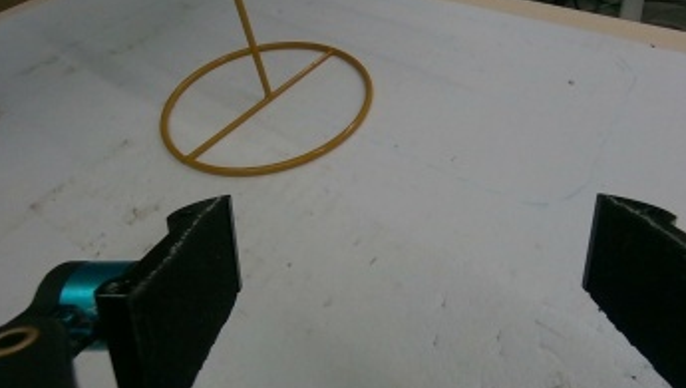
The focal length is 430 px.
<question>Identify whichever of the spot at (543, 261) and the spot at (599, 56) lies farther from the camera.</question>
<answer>the spot at (599, 56)</answer>
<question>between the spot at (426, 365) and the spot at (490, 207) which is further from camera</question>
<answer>the spot at (490, 207)</answer>
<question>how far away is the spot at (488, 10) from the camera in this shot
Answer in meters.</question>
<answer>approximately 0.383 m</answer>
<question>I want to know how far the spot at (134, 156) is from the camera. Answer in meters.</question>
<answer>approximately 0.307 m</answer>
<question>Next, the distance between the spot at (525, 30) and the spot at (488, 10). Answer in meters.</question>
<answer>approximately 0.046 m</answer>
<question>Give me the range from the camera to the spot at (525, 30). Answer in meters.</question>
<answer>approximately 0.354 m</answer>
